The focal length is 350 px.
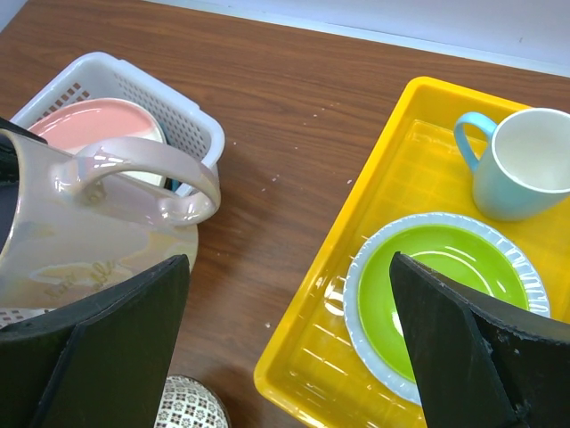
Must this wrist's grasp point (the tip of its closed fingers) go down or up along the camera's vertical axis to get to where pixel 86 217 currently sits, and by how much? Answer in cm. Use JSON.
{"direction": "up", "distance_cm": 1.9}

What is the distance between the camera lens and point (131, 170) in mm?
158

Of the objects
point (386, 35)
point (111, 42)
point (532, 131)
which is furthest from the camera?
point (111, 42)

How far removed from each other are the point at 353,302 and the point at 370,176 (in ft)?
0.417

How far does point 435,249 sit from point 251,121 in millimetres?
293

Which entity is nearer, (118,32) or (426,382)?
(426,382)

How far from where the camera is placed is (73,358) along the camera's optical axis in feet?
0.236

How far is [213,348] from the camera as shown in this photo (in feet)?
1.270

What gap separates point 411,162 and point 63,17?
0.694 metres

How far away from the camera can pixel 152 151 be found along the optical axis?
163mm

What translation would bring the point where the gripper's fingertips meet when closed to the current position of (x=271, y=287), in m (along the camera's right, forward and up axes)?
(-0.022, 0.250, -0.060)

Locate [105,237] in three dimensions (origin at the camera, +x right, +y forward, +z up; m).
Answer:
(-0.093, 0.174, -0.009)

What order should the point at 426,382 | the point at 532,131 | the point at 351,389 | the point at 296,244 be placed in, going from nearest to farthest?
the point at 426,382
the point at 532,131
the point at 351,389
the point at 296,244

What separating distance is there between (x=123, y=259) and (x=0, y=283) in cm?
5.3

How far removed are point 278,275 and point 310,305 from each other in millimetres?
66

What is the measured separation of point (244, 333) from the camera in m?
0.387

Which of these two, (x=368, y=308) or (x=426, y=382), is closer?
(x=426, y=382)

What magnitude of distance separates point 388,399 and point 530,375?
0.315 meters

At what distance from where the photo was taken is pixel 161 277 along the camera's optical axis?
11.8 cm

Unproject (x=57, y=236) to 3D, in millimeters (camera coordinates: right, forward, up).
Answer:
(-105, 155, -8)

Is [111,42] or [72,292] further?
[111,42]

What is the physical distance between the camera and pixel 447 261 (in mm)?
347

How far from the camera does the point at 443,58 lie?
0.469 meters

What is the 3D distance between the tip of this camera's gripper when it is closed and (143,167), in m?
0.079

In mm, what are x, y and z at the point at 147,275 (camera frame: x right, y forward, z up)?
(-48, 116, -19)

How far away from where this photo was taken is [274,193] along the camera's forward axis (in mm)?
441

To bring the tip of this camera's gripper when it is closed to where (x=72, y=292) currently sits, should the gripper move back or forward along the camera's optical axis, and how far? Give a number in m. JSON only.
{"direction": "forward", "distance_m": 0.027}
